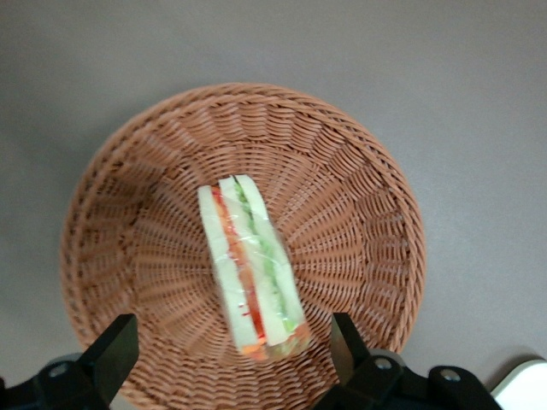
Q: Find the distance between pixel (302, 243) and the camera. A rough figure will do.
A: Approx. 30 centimetres.
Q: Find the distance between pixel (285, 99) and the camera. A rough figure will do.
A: Approx. 25 centimetres.
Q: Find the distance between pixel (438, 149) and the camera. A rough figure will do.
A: Approx. 31 centimetres.
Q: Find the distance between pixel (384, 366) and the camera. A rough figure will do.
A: Approx. 10 centimetres.
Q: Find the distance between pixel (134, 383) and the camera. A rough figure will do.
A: Approx. 28 centimetres.
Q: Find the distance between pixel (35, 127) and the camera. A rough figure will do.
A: Approx. 30 centimetres.
